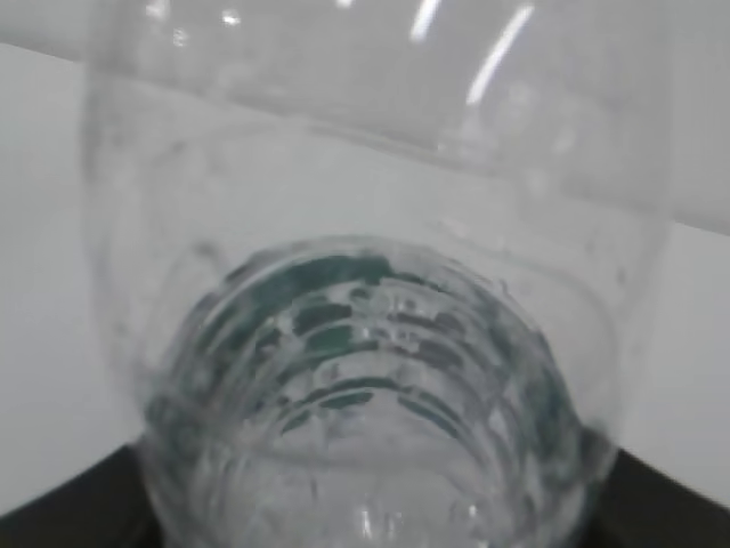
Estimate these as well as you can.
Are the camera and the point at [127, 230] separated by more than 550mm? No
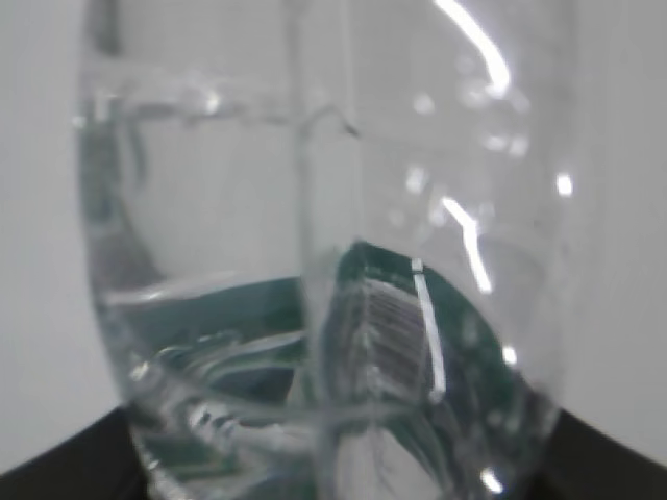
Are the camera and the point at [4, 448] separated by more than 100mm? Yes
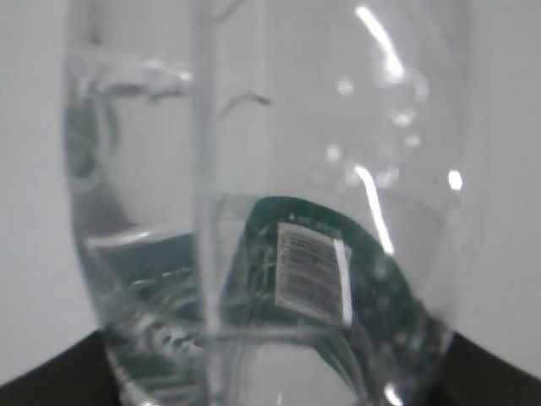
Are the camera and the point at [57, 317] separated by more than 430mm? No
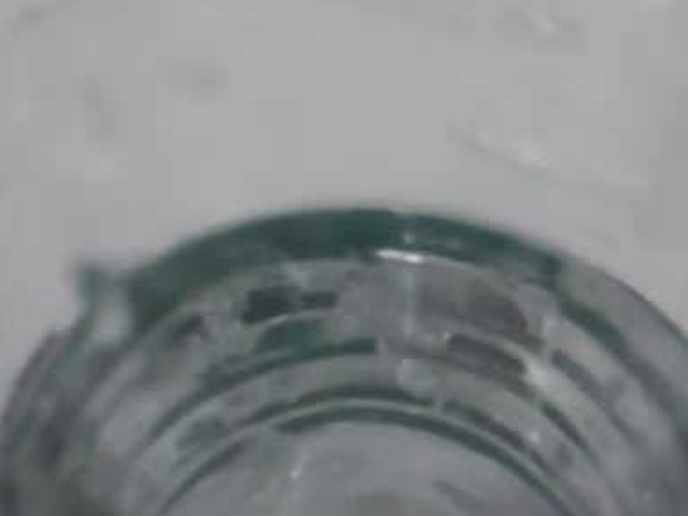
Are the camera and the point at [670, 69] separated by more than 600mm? No
